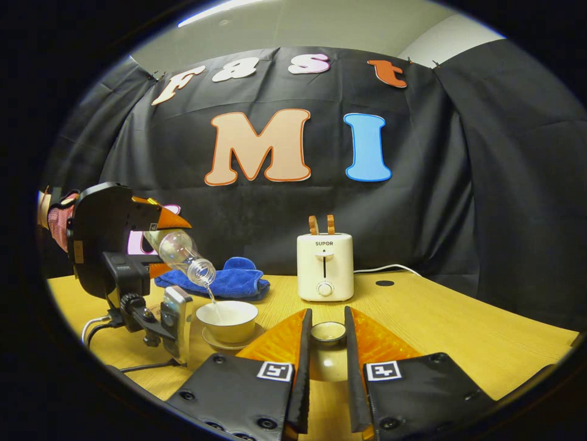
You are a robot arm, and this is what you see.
> What's the as-the-crow-flies distance from the surface at column 178, row 131 to the small white teacup lid at column 328, row 332 (mm)? Use a full sentence.
The vector from the surface at column 178, row 131 to the small white teacup lid at column 328, row 332 has a length of 950 millimeters.
> Could you estimate how far the small white teacup lid at column 328, row 332 is from the camera (mm)? Use a full sentence.
The picture puts the small white teacup lid at column 328, row 332 at a depth of 116 millimeters.
> What is the Euclidean distance between the surface at column 433, row 331 and the surface at column 372, row 204 (mm)? Use a full sentence.
The segment joining the surface at column 433, row 331 and the surface at column 372, row 204 has a length of 501 millimeters.
> What is the Euclidean distance between the surface at column 388, row 193 and the surface at column 291, row 109 (mm)? Use a full sentence.
The distance of the surface at column 388, row 193 from the surface at column 291, row 109 is about 498 millimeters.
> Please give distance of the surface at column 405, row 329 from the surface at column 485, row 298. Measure in mm. Use a full sentence.
The 3D distance between the surface at column 405, row 329 and the surface at column 485, row 298 comes to 575 millimeters.
> How far does the camera sit from the surface at column 291, row 109 (mm)? Use a full sentence.
The range from the camera to the surface at column 291, row 109 is 622 millimeters.
